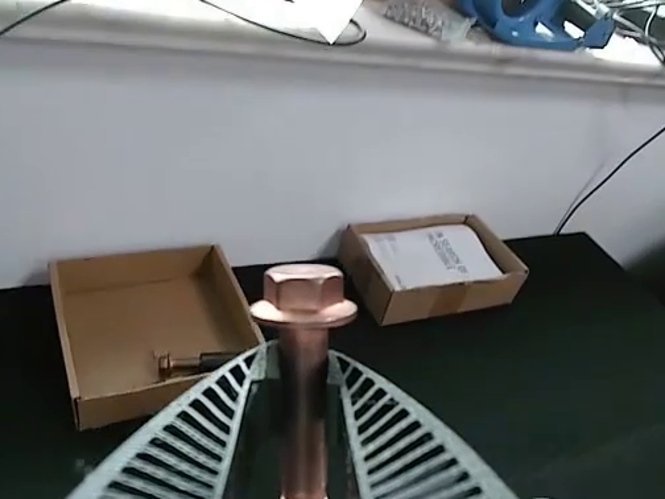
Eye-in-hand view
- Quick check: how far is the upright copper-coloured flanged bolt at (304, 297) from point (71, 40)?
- 459 mm
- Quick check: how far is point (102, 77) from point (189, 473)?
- 506 mm
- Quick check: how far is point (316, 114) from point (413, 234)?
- 233 mm
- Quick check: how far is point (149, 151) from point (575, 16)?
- 484 mm
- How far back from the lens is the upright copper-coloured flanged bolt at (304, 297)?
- 125 mm
